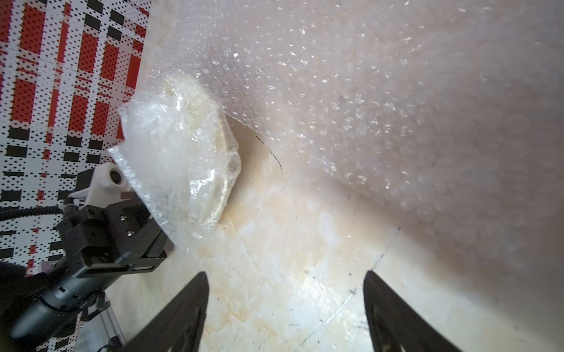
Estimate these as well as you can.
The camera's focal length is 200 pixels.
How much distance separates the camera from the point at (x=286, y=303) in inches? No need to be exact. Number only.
7
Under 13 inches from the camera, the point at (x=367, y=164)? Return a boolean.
true
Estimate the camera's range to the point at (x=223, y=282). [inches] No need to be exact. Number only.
8
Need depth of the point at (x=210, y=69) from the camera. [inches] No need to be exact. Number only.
10
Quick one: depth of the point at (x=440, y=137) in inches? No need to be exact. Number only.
5
